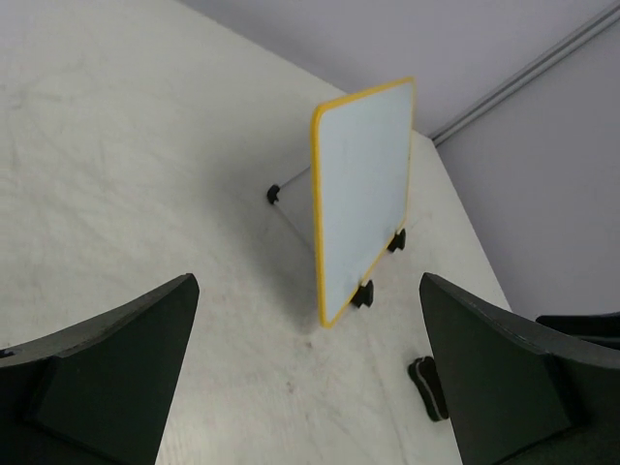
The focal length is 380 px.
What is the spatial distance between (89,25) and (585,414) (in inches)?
18.89

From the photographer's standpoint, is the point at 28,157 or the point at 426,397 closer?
the point at 28,157

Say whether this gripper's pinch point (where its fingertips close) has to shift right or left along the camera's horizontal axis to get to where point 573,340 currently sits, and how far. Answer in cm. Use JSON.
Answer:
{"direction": "right", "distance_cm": 5.9}

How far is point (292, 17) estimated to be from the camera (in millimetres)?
590

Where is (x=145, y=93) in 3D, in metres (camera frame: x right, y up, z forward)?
(-0.171, 0.149, 0.387)

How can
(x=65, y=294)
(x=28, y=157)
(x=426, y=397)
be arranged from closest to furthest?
(x=65, y=294), (x=28, y=157), (x=426, y=397)

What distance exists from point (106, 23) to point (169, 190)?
8.05 inches

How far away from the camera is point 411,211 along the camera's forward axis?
687 mm

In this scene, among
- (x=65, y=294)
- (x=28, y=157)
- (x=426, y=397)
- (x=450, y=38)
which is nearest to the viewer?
(x=65, y=294)

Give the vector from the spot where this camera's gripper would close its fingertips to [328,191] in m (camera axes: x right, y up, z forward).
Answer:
(0.015, 0.056, 0.168)

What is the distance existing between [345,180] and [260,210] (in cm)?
11.8

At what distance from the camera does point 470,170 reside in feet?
3.107

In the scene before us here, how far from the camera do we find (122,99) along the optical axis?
0.363 m

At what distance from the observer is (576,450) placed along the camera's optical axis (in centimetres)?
6.6

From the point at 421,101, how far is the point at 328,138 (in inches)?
25.97

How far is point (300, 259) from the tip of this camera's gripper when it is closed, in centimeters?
27.9

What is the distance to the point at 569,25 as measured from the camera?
0.776 m

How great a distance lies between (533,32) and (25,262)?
3.037ft

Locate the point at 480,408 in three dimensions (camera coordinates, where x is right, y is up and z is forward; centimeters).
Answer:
(4.4, -4.4, 9.8)

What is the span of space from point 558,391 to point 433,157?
36.33 inches

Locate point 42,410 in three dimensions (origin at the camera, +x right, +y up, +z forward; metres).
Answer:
(-0.047, -0.030, 0.065)

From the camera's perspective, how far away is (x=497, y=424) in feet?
0.292

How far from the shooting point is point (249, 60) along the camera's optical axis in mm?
555

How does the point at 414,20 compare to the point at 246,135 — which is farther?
the point at 414,20

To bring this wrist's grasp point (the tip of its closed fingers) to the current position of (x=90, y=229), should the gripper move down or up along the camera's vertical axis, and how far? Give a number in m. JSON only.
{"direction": "up", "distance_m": 0.024}

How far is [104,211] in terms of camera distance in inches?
11.70

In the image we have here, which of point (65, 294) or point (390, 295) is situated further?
point (390, 295)
